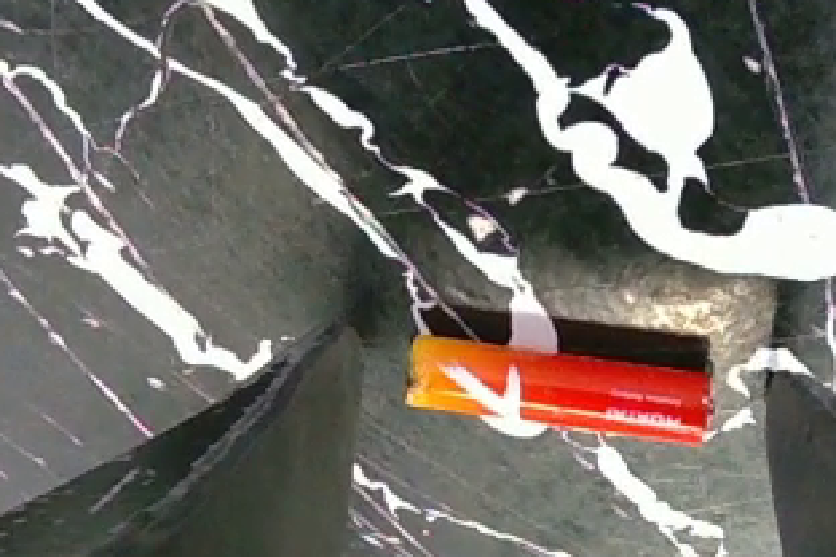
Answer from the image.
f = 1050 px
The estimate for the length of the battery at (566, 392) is four centimetres.
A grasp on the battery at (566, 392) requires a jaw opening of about one centimetre.
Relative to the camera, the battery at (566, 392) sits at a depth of fifteen centimetres.
